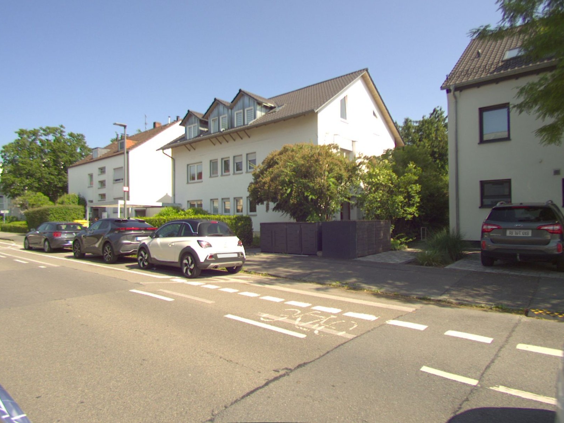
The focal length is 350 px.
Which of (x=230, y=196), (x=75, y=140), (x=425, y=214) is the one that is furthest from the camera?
(x=75, y=140)

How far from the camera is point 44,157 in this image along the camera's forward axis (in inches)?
2271

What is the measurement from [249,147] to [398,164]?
9913 millimetres

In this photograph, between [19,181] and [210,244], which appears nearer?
[210,244]

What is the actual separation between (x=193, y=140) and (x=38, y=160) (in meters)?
34.0

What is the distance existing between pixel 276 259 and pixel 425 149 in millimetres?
13217

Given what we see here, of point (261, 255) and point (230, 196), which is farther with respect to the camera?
point (230, 196)

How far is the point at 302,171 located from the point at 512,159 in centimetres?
795

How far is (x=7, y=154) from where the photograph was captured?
163 ft

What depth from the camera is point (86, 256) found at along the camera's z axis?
39.5 feet

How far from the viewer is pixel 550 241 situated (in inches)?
329

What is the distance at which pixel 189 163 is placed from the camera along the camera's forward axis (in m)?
27.0

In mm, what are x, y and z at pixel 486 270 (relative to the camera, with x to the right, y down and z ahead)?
(5172, 1448, 9101)

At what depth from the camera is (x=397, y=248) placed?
1221 centimetres

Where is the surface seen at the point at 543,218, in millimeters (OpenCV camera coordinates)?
(6139, 155, 8498)

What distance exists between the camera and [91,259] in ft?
36.1

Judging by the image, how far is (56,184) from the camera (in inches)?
2066

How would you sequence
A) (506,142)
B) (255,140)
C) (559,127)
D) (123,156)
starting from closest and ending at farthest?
(559,127)
(506,142)
(255,140)
(123,156)

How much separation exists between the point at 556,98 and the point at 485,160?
5929 mm

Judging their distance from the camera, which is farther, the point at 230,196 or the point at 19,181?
the point at 19,181

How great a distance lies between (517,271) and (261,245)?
8.54 m

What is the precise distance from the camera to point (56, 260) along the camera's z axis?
36.0ft

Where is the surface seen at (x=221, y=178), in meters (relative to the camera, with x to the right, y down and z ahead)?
(-4.18, -2.24, 24.25)
